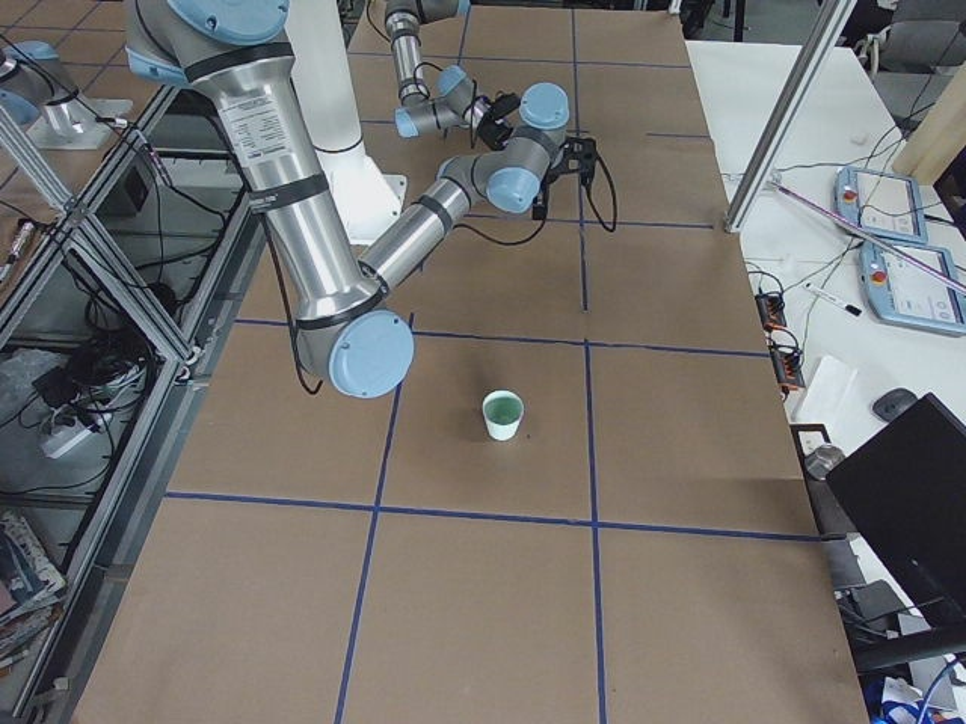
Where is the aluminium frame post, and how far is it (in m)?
(830, 26), 1.016 m
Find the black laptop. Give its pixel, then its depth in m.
(904, 493), 0.830 m
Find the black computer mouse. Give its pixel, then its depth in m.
(894, 401), 1.229 m
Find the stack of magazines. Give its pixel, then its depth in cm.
(32, 589), 151.7 cm
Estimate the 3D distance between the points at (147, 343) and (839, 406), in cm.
215.9
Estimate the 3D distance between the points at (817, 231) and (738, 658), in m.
1.23
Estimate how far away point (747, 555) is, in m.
0.97
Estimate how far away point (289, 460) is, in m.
1.08
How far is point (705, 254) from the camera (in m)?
1.40
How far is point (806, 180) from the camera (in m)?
1.73
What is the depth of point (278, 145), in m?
0.61
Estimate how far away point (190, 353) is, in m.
2.16
